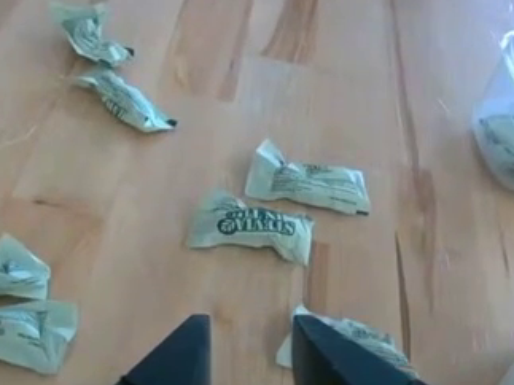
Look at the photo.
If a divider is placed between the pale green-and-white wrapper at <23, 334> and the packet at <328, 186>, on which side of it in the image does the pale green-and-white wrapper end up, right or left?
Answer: Left.
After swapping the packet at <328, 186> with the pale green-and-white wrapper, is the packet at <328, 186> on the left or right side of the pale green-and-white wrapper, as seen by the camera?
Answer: Left.
